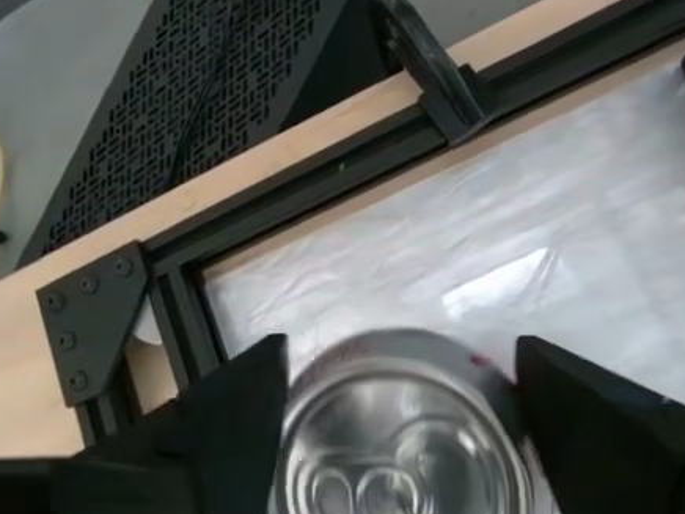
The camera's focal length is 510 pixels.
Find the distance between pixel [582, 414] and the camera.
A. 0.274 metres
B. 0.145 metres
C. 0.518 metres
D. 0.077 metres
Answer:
D
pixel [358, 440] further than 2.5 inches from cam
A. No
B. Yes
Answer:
B
